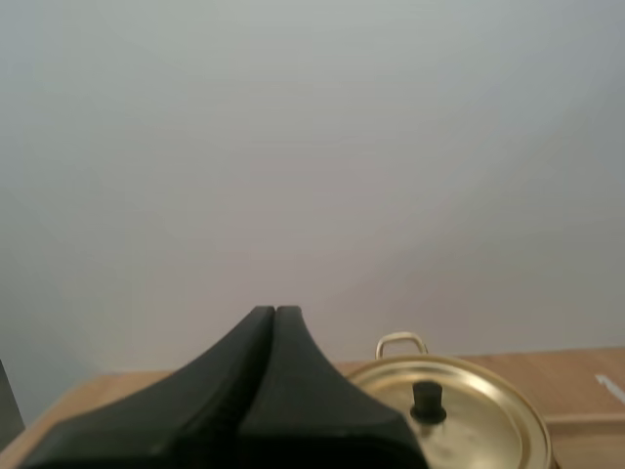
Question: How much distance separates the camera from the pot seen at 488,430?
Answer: 288 mm

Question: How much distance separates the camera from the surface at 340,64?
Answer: 423 mm

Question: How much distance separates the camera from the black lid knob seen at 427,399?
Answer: 293 mm

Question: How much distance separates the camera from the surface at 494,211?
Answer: 464 mm

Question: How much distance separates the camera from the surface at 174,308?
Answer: 515 mm

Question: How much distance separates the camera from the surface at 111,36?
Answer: 423 mm

